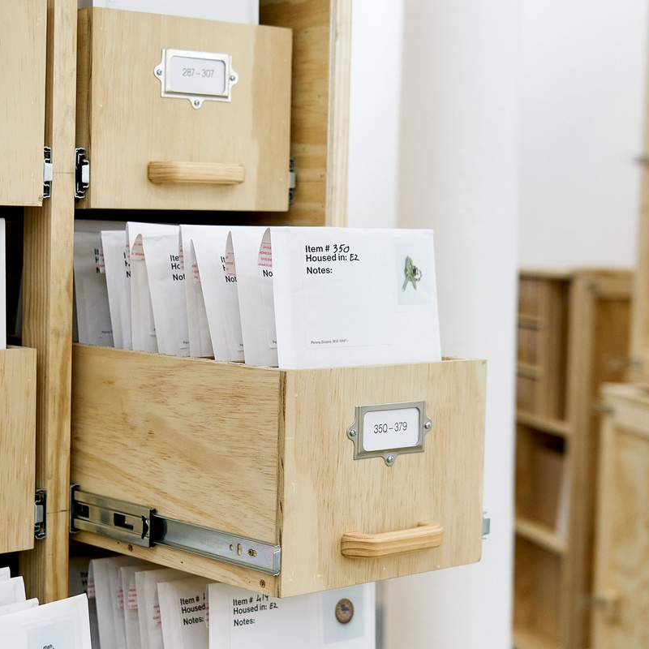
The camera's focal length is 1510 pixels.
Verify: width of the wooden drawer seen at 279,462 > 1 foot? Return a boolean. False
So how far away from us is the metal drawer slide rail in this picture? 4.5 feet
